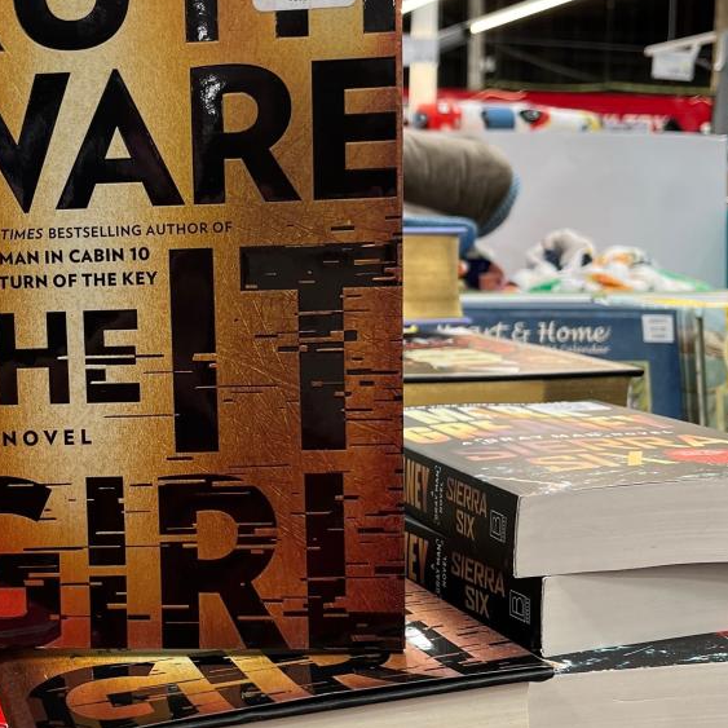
The distance from the camera to the spot at pixel (644, 510) is 0.71 m.
The depth gap between the spot at pixel (214, 414) and the farther brown book cover at (503, 371) is 0.39 m.
The spot at pixel (331, 179) sits 0.65 m from the camera.
The Euclidean distance from the spot at pixel (349, 223) to the brown book cover at (503, 371) measures 0.42 m.
The spot at pixel (349, 223) sits 0.66 m from the camera.
